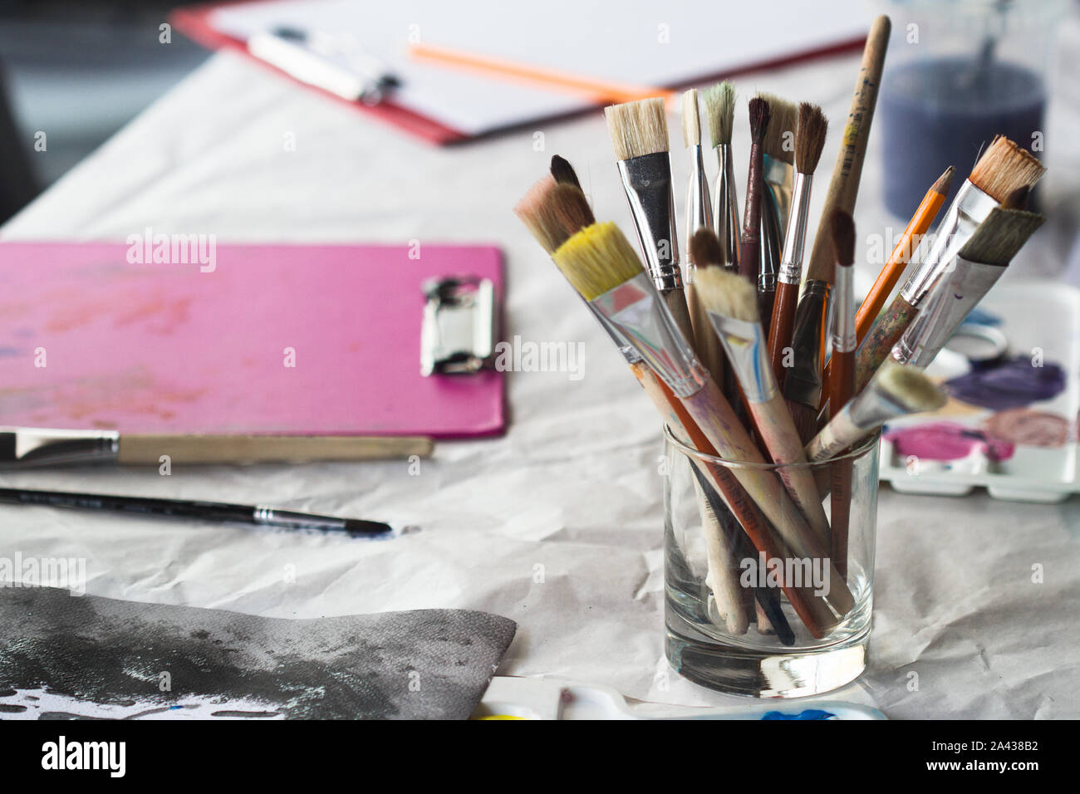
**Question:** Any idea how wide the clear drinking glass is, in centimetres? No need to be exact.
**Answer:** 7 cm.

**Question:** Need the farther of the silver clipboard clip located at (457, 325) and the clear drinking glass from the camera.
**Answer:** The silver clipboard clip.

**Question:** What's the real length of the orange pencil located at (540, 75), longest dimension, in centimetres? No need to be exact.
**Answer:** 19 cm.

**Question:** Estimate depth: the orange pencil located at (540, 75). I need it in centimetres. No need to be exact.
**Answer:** 115 cm.

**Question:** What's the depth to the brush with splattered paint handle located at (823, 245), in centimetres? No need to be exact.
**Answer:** 59 cm.

